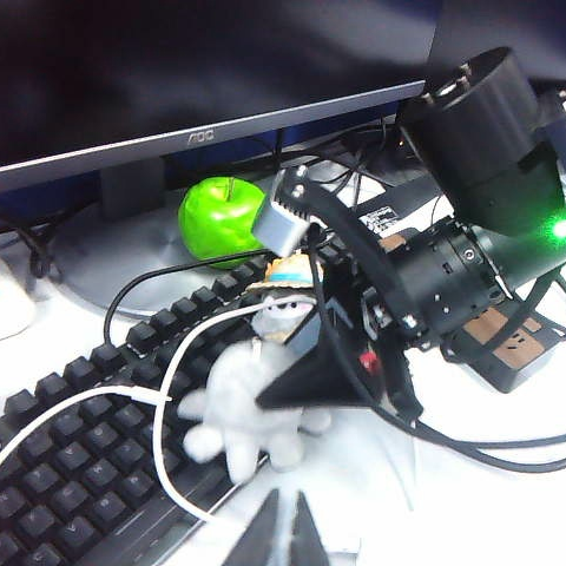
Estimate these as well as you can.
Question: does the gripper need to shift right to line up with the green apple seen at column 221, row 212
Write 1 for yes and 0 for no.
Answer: 0

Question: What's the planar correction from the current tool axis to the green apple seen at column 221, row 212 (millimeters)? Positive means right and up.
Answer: -95, -89

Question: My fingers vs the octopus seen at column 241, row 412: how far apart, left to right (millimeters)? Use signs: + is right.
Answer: -50

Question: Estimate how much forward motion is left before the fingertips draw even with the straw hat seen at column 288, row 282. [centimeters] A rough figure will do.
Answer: 26

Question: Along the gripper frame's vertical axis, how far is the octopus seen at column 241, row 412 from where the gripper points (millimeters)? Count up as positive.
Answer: -140

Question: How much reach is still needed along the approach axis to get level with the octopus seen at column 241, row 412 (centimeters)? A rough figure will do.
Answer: 18

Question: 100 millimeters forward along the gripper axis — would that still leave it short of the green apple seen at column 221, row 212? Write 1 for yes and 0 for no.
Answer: 1

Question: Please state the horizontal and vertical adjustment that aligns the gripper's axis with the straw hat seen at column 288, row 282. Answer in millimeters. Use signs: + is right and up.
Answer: -28, -98

